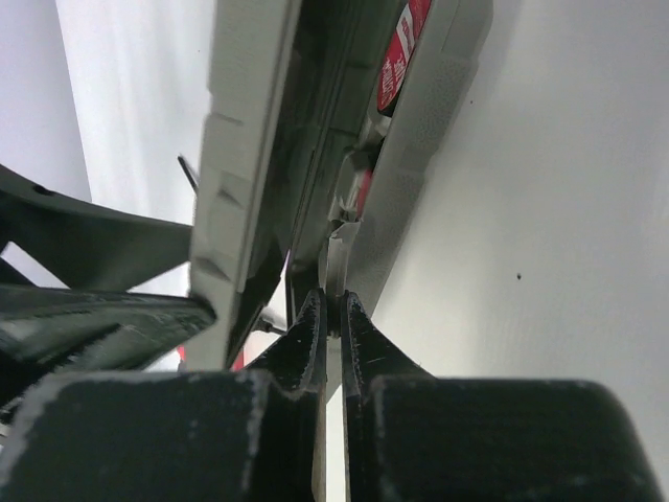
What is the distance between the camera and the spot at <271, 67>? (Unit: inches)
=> The spot at <271, 67> is at a depth of 5.1 in.
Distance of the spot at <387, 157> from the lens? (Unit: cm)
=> From the lens, the spot at <387, 157> is about 16.2 cm away.
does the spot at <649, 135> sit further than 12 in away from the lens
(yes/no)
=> No
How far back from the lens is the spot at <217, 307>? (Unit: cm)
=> The distance from the camera to the spot at <217, 307> is 17.7 cm.
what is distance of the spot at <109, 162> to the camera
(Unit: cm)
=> The distance from the camera to the spot at <109, 162> is 57.7 cm.
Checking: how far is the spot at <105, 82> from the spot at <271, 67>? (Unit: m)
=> distance from the spot at <105, 82> to the spot at <271, 67> is roughly 0.510 m
